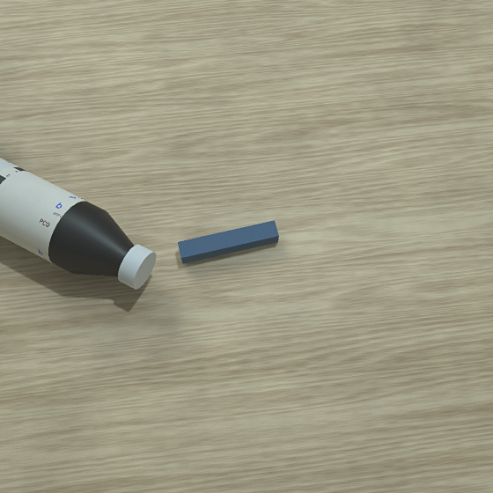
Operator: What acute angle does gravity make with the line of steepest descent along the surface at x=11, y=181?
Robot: 72°
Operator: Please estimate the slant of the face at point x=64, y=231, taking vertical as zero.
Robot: 76°
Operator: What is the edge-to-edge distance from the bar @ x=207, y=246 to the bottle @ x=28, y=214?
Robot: 19 mm
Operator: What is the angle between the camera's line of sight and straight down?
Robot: 21°
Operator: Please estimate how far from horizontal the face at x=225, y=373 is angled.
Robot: 0°
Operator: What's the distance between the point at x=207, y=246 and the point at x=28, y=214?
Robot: 130 mm
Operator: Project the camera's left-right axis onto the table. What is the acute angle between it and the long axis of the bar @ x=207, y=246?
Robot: 14°
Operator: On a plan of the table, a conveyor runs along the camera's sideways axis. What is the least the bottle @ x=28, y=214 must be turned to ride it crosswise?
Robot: 62°
